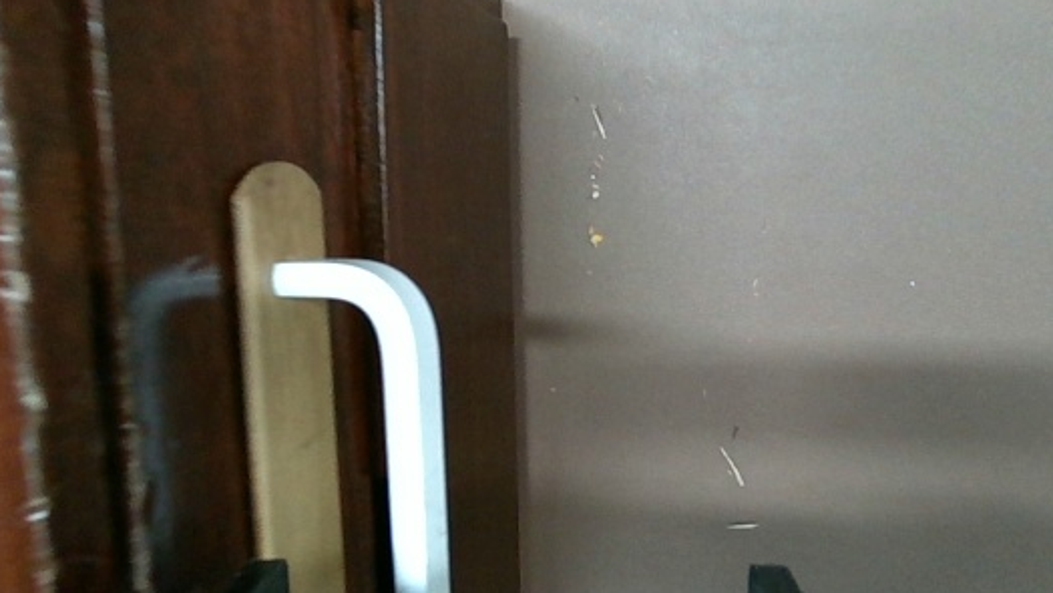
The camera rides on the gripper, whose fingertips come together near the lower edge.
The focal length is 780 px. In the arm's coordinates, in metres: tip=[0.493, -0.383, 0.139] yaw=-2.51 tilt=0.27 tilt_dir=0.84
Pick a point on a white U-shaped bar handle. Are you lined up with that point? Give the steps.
White U-shaped bar handle: at (414, 481)
Going straight down, the gripper lands at: (640, 392)
Error right in the image ≈ -0.019 m
Error up in the image ≈ 0.024 m (as if seen from straight overhead; perspective puts the point's pixel below the landing spot)
Image right, in the arm's axes = (cos(yaw), sin(yaw)) = (cos(-2.51), sin(-2.51)) = (-0.807, -0.590)
Image up, in the arm's axes = (-sin(yaw), cos(yaw)) = (0.590, -0.807)
Move = error right * image right + error up * image up = -0.019 * (-0.807, -0.590) + 0.024 * (0.590, -0.807) = (0.029, -0.008) m
Goal = tip + move = (0.493, -0.383) + (0.029, -0.008) = (0.522, -0.391) m
Length of the move = sqrt(0.029^2 + (-0.008)^2) = 0.030 m
Lined up (within 0.02 m)? 0.030 >= 0.02, so no
